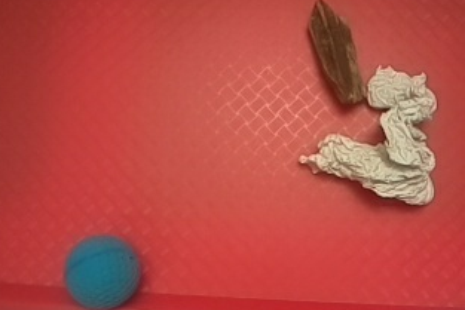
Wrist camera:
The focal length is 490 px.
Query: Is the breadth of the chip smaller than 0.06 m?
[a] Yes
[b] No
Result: a
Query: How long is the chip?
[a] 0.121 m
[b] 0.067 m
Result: b
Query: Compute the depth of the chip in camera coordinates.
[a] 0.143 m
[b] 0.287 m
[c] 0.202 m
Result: b
